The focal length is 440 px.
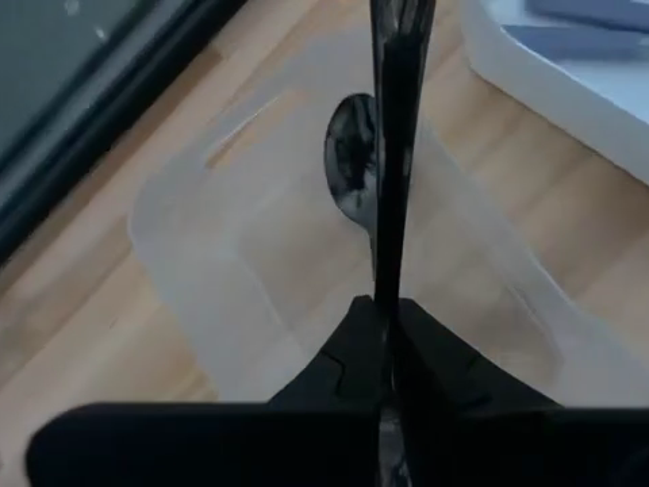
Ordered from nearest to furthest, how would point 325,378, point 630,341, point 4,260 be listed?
point 325,378 → point 630,341 → point 4,260

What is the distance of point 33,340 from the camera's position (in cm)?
30.3

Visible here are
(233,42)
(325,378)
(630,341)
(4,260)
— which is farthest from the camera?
(4,260)

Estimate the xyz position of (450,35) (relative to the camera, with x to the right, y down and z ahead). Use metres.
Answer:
(0.073, -0.120, 0.249)

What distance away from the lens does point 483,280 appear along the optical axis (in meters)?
0.226

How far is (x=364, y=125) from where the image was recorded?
0.697 ft

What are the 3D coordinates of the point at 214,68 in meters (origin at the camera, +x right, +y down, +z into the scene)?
(-0.071, -0.114, 0.289)

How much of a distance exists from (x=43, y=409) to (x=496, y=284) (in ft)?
0.967

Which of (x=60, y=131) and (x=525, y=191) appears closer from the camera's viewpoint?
(x=525, y=191)

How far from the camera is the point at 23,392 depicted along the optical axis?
0.300m

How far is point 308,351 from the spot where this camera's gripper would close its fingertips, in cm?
14.8

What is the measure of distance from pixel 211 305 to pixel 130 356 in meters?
0.064

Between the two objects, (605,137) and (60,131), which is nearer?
(605,137)

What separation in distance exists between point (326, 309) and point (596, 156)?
165 mm

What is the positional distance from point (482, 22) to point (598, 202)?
0.378ft

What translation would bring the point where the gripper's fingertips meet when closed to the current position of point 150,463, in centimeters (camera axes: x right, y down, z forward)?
(-3.1, -0.3, -7.3)

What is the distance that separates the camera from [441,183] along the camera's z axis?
23.9cm

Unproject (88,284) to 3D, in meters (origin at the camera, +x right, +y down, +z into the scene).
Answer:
(-0.154, 0.027, 0.295)

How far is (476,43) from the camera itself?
236mm

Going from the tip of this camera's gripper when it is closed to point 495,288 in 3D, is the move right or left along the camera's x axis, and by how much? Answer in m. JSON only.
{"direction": "right", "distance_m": 0.073}

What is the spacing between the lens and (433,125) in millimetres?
245

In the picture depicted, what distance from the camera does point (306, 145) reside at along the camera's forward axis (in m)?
0.264

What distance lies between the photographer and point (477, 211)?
0.760 feet

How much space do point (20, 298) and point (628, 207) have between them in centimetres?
37.8

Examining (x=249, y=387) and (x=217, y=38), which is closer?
(x=249, y=387)

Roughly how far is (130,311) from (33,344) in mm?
78

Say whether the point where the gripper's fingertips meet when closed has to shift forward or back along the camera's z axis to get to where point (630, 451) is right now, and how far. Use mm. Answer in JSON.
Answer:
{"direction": "back", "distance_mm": 75}
